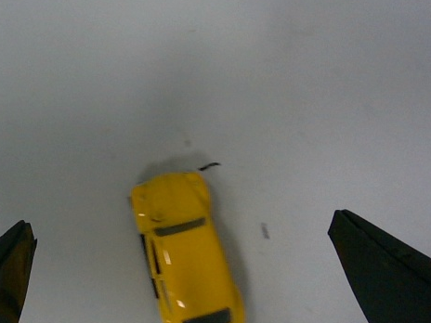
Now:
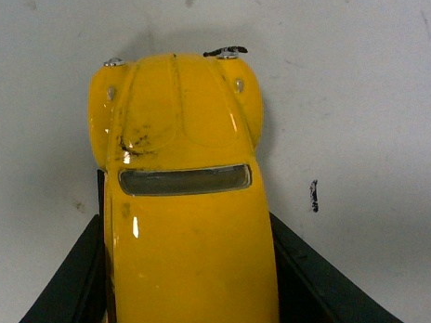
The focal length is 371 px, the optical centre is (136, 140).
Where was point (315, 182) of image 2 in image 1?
[263, 223]
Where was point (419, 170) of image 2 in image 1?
[317, 211]
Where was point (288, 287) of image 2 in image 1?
on the gripper
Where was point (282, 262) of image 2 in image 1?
on the gripper
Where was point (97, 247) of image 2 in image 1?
on the gripper
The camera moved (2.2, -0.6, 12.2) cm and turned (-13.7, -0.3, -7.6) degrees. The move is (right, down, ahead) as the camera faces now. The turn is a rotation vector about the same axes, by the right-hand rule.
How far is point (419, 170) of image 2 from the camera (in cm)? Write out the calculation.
Same point in image 1: (317, 211)
Lens distortion: small
With the camera's turn undone = (317, 211) rotated by (13.7, 0.3, 7.6) degrees = (310, 145)
Shift in x = 310 - 419 = -109 px
Pixels from centre = 310 - 136 = 174 px
Depth = (focal length * move right - pixels from centre * move ahead) / shift = (371 * 2.2 - 174 * 12.2) / (-109) = (816.2 - 2122.8) / (-109) = -1306.6 / (-109) = 12.0 cm
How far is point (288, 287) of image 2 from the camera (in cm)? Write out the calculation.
Same point in image 1: it moves with the camera, so can't triangulate
Estimated depth ~ 7.8 cm
